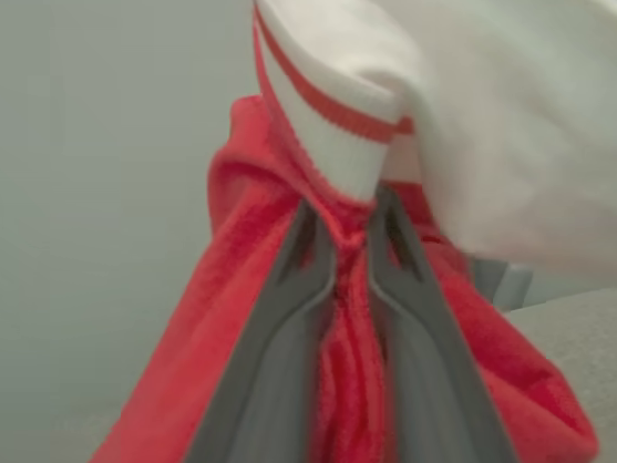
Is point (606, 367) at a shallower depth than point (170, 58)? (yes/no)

Yes.

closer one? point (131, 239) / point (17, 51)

point (17, 51)

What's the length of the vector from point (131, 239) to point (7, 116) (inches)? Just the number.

6.7

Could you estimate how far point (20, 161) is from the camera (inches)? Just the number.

21.0

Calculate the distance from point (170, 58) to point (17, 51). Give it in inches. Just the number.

5.4

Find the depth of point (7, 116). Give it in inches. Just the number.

20.2

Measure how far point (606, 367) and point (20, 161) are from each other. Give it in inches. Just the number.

20.8

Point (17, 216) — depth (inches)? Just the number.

22.0

